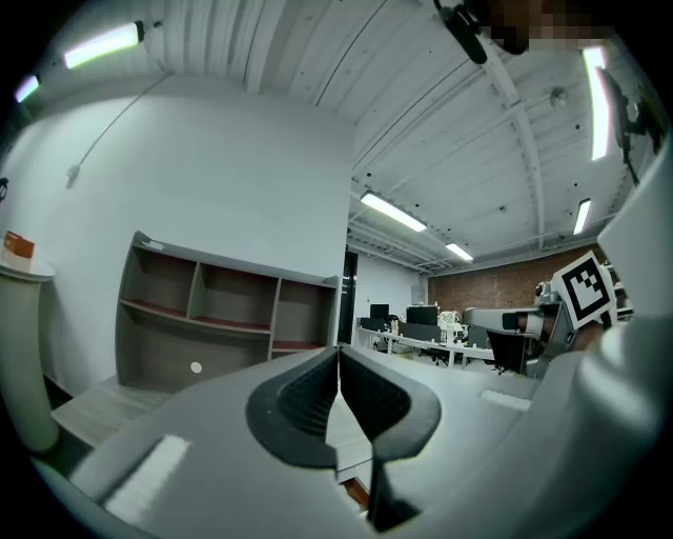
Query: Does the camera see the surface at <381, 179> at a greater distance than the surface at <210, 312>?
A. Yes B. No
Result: A
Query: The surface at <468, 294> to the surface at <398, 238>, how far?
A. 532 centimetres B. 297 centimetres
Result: B
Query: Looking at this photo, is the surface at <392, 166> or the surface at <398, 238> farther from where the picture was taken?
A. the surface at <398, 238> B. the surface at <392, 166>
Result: A
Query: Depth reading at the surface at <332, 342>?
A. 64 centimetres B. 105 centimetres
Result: A
